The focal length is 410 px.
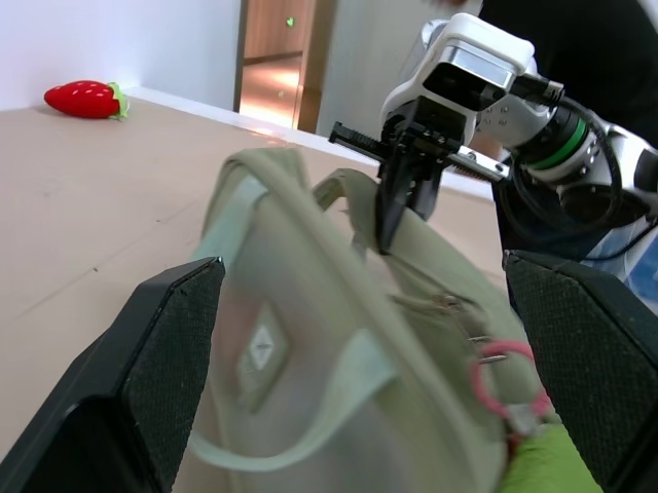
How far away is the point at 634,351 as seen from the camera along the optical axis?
6.1 centimetres

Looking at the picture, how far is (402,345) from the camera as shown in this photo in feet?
0.45

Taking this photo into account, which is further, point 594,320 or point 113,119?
point 113,119

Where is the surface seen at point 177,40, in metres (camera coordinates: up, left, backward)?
(0.470, 0.348, -0.896)

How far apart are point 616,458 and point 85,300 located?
1.133 feet

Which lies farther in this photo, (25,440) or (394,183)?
(394,183)

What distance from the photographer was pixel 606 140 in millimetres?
311

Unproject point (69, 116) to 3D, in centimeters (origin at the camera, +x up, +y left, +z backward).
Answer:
(21.1, 41.8, -63.0)

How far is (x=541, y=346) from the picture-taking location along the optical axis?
86 mm

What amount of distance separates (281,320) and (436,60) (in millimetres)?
169

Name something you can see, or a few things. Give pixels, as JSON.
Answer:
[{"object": "pink cord", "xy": [495, 376]}, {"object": "pouch", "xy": [308, 340]}]

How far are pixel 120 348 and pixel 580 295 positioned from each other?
0.08 metres

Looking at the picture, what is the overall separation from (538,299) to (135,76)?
945 mm

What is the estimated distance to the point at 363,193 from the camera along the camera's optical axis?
0.27 meters

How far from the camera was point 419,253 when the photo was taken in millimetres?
238

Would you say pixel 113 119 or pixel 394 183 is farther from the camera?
pixel 113 119

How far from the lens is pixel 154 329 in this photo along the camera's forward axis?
66 mm

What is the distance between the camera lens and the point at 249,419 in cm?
19.8
